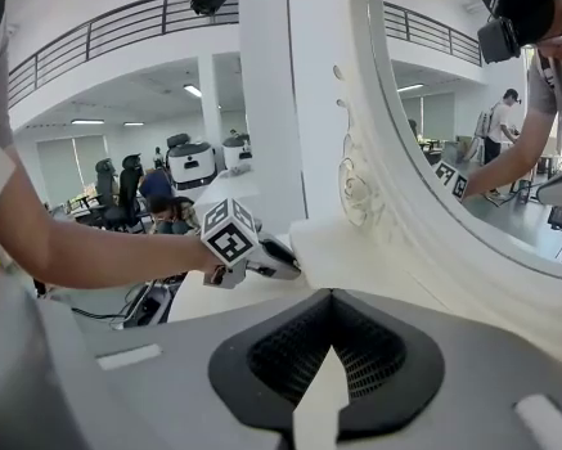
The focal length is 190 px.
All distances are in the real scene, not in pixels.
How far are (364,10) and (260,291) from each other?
536 mm

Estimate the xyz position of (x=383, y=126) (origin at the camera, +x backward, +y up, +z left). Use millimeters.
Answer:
(-212, 131, -134)

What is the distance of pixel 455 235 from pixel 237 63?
3979mm

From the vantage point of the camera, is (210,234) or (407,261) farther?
(210,234)

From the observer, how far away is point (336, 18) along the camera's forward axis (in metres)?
0.21

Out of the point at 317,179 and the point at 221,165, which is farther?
the point at 221,165

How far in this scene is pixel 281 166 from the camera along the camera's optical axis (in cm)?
104.4

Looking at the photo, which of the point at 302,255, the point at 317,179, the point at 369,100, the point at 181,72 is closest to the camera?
the point at 369,100

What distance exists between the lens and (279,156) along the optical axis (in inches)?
40.14

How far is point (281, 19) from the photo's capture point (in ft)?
2.25

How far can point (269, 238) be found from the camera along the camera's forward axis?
1.312ft

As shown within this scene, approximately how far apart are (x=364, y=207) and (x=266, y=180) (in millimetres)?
820

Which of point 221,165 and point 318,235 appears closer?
point 318,235

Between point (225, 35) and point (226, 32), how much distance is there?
4.9 centimetres

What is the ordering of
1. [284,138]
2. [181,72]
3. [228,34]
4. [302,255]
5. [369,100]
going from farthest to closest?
[181,72] → [228,34] → [284,138] → [302,255] → [369,100]

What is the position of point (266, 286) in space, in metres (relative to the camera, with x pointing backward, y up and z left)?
(-0.416, -0.127, 0.031)

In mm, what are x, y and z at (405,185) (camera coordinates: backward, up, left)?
(-195, 44, -147)

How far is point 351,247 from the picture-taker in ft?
1.12

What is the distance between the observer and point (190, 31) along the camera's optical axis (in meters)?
2.14

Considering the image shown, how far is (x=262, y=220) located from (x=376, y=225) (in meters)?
0.92

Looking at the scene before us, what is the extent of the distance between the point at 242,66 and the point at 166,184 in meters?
2.30

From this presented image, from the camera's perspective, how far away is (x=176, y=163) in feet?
7.35

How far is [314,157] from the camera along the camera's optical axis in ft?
2.36
